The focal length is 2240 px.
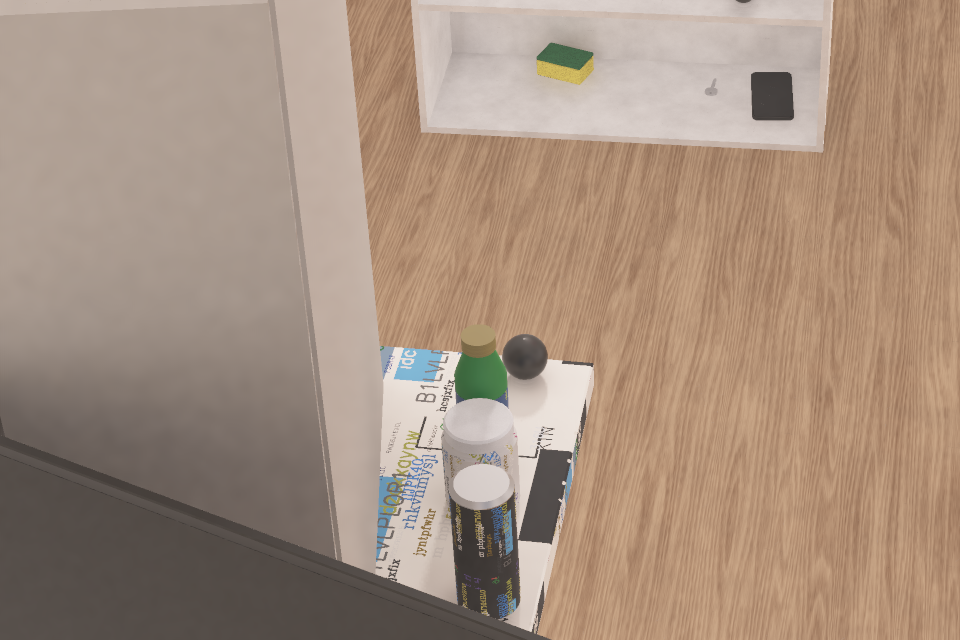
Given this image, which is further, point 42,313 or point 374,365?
point 374,365

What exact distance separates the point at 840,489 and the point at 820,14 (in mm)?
909

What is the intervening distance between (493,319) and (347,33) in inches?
66.18

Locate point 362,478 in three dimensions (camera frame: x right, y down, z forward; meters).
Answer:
(-0.095, 0.128, 1.805)

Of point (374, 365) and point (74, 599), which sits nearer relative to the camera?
point (74, 599)

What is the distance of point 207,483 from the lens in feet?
5.054

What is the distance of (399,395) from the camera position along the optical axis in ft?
6.834

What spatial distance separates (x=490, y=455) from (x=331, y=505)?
351 mm

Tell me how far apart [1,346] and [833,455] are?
6.374 ft

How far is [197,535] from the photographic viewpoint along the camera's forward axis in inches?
53.38

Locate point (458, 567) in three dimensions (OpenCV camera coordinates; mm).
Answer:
(-18, 202, 1822)

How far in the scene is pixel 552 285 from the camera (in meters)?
3.566

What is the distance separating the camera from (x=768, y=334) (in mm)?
3441

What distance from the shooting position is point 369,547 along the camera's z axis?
184.7 cm

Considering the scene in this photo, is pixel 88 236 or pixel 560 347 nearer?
pixel 88 236

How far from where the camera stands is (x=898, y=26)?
4.135 meters

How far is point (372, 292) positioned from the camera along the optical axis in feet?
6.573
